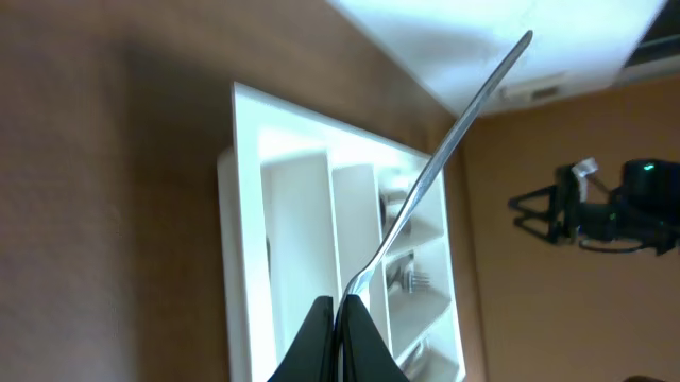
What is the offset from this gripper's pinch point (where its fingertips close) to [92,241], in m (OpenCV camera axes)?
(-0.114, -0.011, 0.064)

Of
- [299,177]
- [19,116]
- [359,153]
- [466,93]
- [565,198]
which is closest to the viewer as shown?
[19,116]

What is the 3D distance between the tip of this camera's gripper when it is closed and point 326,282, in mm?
161

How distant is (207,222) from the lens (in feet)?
0.704

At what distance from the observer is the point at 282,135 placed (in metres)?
0.219

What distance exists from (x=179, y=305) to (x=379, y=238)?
0.606 ft

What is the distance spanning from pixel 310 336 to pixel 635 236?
0.624m

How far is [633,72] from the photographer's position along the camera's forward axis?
74.4 centimetres

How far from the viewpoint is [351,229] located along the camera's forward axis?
1.082ft

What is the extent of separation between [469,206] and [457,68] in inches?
16.37

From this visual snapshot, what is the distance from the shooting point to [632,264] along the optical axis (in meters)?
0.778

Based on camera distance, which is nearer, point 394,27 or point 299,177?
point 299,177

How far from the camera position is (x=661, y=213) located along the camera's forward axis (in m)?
0.492

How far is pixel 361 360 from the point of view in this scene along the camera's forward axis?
0.198ft

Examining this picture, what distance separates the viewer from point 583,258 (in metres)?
0.820

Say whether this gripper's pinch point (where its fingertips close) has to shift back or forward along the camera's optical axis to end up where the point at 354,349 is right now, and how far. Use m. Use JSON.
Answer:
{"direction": "back", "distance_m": 0.031}

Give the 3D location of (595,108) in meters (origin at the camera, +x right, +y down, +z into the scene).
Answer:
(0.614, -0.201, 0.822)

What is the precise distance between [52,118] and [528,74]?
0.784 metres

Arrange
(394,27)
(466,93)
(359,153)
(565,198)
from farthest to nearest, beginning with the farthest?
(466,93)
(565,198)
(394,27)
(359,153)

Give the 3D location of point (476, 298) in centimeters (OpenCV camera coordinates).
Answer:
(34.7, 27.3, 87.8)

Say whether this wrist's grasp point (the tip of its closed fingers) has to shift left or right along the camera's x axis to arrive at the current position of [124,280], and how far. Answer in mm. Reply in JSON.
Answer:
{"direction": "left", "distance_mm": 106}

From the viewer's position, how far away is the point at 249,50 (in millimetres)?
262

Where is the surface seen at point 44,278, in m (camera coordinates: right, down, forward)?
(-0.124, 0.036, 0.143)

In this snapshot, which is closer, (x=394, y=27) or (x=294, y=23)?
(x=294, y=23)

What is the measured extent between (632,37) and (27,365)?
0.847 meters

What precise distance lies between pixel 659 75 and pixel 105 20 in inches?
41.14

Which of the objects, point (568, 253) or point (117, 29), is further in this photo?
point (568, 253)
